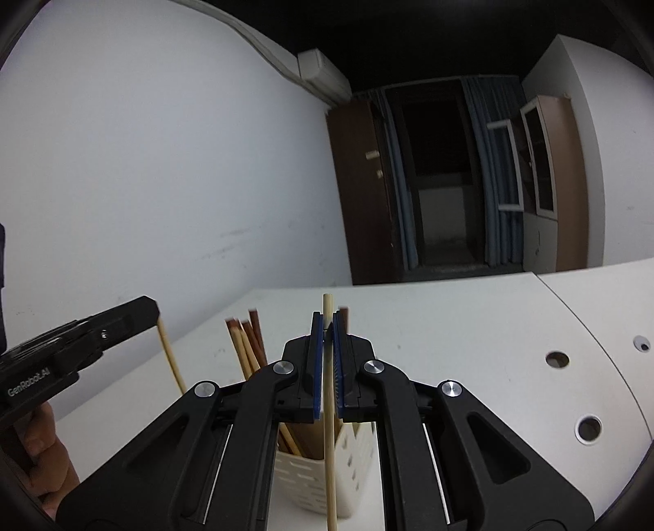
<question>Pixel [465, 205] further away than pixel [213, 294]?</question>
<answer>Yes.</answer>
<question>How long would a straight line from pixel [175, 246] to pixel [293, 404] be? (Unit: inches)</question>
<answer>35.9</answer>
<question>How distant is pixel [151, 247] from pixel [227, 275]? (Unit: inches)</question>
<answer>15.0</answer>
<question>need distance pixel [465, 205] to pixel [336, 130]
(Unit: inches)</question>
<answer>84.5</answer>
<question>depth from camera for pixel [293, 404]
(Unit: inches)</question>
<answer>2.6</answer>
